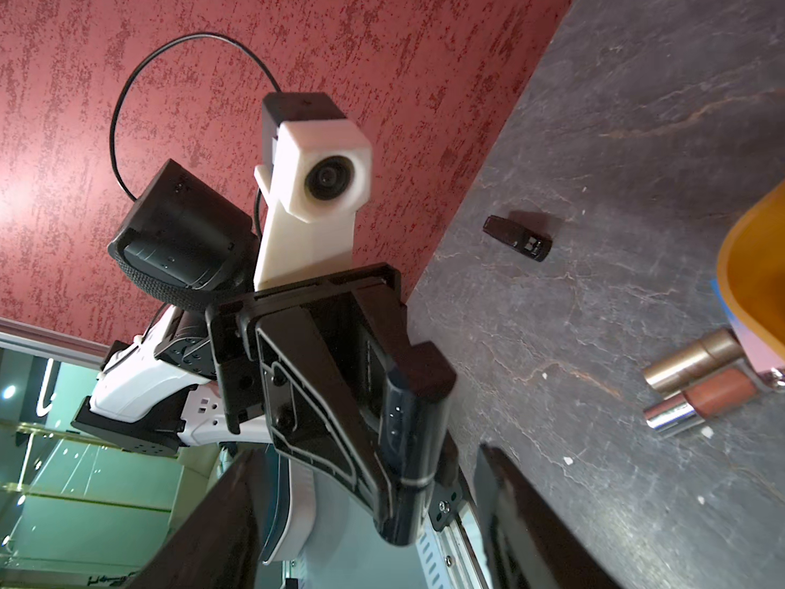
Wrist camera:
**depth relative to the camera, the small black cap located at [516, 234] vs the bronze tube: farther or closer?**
farther

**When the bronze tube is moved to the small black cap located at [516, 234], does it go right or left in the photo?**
left

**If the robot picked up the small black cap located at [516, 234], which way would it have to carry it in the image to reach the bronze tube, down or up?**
down

